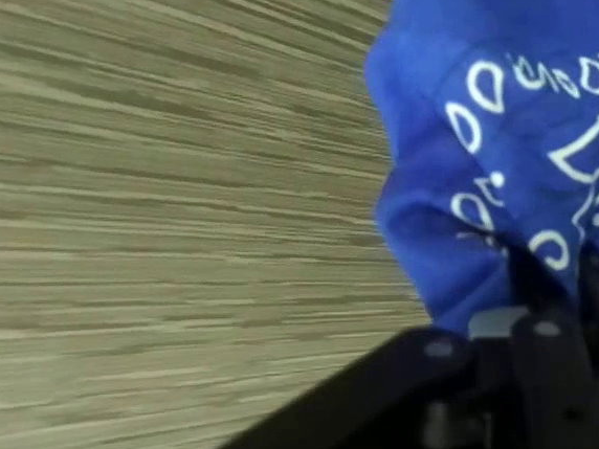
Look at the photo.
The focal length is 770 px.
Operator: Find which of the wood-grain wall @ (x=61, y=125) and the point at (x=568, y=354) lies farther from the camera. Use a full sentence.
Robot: Given the wood-grain wall @ (x=61, y=125) and the point at (x=568, y=354), the farther one from the lens is the wood-grain wall @ (x=61, y=125).
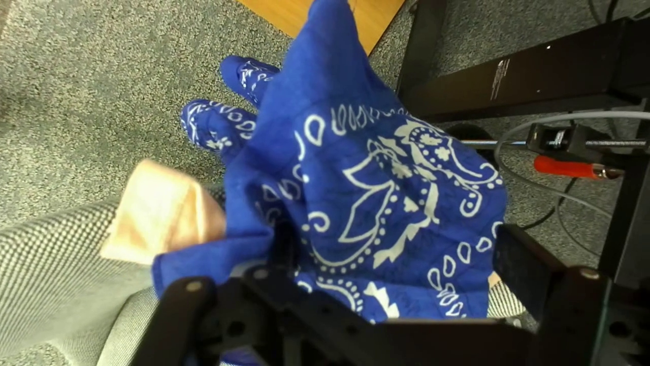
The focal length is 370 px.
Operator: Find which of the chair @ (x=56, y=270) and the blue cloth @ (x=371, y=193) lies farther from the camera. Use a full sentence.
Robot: Given the chair @ (x=56, y=270) and the blue cloth @ (x=371, y=193), the farther one from the lens is the chair.
